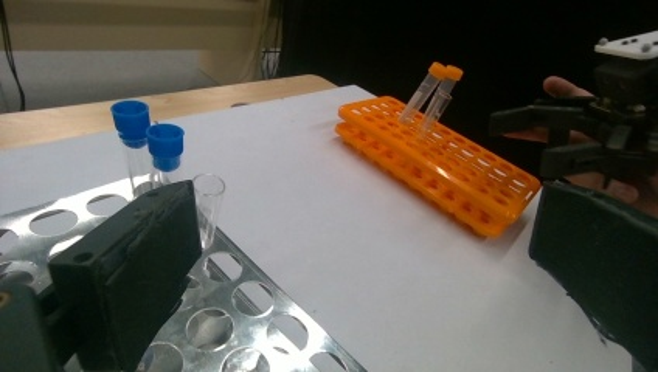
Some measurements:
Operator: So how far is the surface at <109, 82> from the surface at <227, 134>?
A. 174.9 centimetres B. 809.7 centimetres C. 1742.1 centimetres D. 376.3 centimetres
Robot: A
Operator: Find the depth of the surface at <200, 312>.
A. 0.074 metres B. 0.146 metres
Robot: B
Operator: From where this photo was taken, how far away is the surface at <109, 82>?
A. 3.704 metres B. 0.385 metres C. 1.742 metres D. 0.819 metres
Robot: C
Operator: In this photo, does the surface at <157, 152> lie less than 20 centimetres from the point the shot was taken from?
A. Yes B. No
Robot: A
